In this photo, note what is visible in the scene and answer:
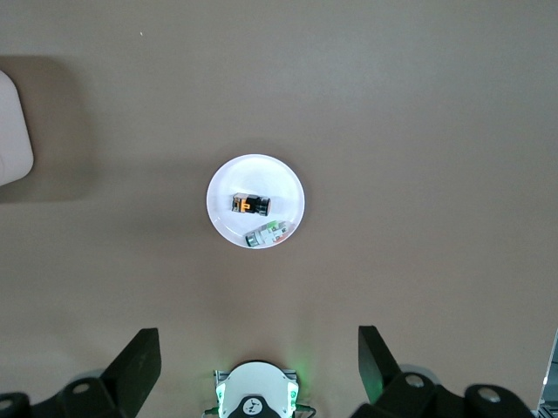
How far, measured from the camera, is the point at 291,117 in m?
0.607

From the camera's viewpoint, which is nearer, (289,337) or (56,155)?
(56,155)

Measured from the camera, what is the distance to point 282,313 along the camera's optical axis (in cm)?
72.4

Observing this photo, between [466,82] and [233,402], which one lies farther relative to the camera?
[233,402]

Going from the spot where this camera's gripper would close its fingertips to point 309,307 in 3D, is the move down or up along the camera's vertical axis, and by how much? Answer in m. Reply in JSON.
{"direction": "down", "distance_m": 0.149}

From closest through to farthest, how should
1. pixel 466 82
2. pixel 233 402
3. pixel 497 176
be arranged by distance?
pixel 466 82, pixel 497 176, pixel 233 402

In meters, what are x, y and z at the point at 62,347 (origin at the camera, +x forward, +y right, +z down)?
(0.745, -0.488, 0.305)

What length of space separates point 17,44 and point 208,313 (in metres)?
0.600

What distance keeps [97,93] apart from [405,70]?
1.784ft

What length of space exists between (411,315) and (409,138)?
0.380 meters

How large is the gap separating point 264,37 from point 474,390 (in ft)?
1.935

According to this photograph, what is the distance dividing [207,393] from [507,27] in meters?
0.953

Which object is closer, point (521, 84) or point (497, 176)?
point (521, 84)

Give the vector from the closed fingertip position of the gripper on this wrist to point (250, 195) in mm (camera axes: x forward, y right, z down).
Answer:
(473, -46, -88)

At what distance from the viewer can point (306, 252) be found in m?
0.684

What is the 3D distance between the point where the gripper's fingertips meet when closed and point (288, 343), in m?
0.630

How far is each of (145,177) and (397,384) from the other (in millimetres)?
619

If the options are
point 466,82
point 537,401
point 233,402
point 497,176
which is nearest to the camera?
point 466,82

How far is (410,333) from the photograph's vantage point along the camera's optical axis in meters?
0.742

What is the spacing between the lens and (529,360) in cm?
76.6

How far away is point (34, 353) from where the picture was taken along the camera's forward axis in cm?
75.0

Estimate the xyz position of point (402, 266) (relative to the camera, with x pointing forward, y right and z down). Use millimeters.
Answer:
(695, 250, 117)

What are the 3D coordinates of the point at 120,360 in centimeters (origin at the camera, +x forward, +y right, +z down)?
(12.1, -5.8, 5.4)

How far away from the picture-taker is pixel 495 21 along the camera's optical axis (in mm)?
564

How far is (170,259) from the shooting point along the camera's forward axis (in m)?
0.686

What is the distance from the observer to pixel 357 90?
0.594m

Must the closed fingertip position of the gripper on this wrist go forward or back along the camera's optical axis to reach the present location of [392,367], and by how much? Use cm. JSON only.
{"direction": "back", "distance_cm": 4.9}
